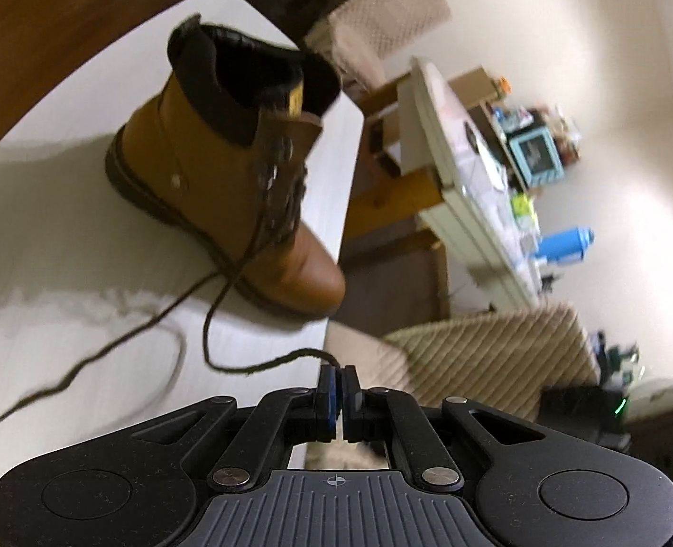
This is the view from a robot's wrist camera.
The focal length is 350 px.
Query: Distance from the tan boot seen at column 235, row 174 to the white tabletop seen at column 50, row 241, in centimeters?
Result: 15.4
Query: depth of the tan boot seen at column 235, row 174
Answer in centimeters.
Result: 21.7
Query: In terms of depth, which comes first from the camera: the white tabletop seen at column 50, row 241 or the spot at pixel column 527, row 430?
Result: spot at pixel column 527, row 430
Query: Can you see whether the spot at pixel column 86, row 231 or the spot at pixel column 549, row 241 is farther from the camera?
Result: spot at pixel column 549, row 241
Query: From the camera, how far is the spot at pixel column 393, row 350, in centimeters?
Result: 91.5
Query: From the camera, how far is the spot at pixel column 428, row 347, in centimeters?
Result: 93.0
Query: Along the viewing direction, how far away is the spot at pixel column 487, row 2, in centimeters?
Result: 148.8
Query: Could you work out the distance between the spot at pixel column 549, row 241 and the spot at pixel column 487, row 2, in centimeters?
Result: 146.8
